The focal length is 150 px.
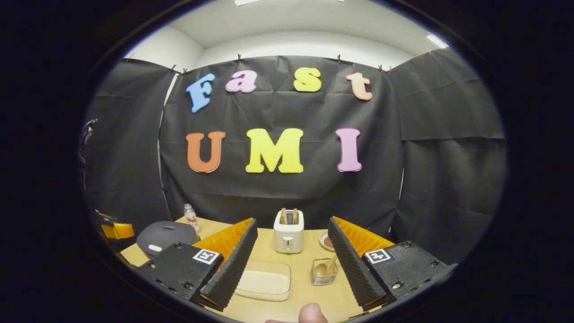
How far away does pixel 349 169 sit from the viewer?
34.57 inches

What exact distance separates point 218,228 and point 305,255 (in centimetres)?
53.2

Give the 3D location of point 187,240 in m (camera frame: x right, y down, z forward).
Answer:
(-0.322, 0.272, 0.307)

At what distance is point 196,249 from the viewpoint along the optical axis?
2.50 inches

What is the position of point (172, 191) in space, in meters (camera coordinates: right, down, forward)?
(-0.918, 0.240, 0.839)

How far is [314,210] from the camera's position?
34.62 inches

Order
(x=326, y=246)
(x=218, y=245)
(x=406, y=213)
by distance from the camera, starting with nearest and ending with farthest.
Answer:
(x=218, y=245) → (x=326, y=246) → (x=406, y=213)

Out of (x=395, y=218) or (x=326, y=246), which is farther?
(x=395, y=218)

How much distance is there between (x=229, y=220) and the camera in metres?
0.867

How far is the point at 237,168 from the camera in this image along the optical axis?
2.911ft

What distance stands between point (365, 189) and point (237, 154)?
893mm

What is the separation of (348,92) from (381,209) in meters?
1.038

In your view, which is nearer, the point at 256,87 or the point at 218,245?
the point at 218,245

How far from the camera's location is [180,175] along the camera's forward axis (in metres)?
0.829

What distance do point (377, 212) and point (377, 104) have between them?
36.67 inches

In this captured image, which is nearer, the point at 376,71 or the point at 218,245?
the point at 218,245

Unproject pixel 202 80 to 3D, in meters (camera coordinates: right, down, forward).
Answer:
(-0.696, -0.758, 0.804)

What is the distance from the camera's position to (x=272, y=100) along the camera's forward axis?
0.911 meters

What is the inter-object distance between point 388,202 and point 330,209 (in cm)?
46.4

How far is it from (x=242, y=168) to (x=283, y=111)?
0.513 meters

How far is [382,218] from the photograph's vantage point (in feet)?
2.791

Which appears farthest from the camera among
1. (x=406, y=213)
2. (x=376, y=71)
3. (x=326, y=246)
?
(x=376, y=71)

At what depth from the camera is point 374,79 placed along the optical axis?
91.4 centimetres
